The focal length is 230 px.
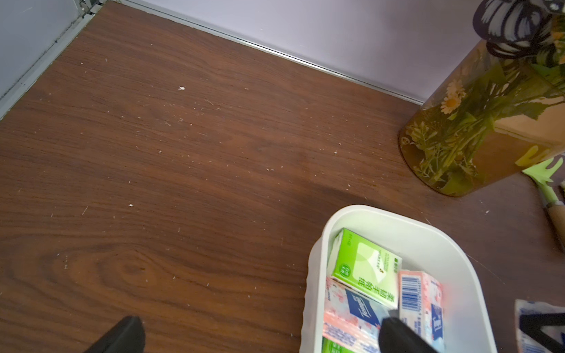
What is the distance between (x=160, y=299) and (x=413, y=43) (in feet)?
1.673

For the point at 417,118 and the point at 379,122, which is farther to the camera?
the point at 379,122

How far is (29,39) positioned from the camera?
30.6cm

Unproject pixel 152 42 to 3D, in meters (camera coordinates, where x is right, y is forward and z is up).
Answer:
(-0.211, 0.367, 0.201)

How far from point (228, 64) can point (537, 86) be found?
1.245 feet

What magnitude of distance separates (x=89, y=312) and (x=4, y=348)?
5.8cm

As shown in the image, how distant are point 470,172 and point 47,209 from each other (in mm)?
514

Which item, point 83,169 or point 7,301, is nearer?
point 7,301

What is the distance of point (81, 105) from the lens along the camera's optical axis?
278mm

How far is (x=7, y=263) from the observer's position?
18.2cm

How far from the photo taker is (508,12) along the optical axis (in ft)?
0.688

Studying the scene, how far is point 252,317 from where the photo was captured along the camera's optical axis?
8.55 inches

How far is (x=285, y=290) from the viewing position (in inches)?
9.38

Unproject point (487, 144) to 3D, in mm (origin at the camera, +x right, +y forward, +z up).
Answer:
(254, 309, 37)

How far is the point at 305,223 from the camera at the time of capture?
28.3cm

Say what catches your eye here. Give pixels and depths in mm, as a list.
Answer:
- packets (364, 263): 244 mm

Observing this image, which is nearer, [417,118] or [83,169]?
[83,169]

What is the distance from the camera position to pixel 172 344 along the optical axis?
189 millimetres
